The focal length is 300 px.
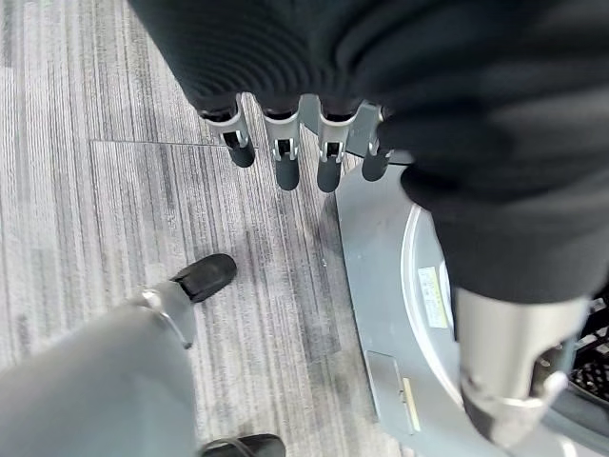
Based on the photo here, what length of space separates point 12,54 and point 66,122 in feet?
0.451

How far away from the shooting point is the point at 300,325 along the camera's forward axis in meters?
0.596

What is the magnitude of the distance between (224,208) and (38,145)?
0.994ft

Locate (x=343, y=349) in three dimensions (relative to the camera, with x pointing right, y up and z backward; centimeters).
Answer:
(6.7, -21.9, -62.5)

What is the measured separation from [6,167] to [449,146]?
25.65 inches

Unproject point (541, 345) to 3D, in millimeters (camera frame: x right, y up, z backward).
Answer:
(55, -24, -71)

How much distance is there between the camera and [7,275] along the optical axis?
44.8 cm

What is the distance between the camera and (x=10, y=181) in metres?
0.459

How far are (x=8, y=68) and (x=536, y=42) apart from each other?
73.0cm

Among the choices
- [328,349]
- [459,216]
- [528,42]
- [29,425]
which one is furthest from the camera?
[328,349]

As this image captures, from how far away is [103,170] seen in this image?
1.658 feet

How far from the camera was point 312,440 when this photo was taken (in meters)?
0.582

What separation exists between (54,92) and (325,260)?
56.1 cm

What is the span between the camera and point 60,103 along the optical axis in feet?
1.626

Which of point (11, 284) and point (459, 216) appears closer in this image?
point (459, 216)

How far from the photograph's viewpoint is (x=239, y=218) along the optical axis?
1.881 feet

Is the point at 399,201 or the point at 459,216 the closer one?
the point at 459,216

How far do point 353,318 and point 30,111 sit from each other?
684 mm

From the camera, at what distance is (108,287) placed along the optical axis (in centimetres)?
49.2

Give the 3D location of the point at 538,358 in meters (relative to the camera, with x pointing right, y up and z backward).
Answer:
(0.055, -0.027, -0.072)

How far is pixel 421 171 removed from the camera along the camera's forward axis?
0.236 ft

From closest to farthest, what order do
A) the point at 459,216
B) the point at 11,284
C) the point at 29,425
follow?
the point at 459,216, the point at 29,425, the point at 11,284
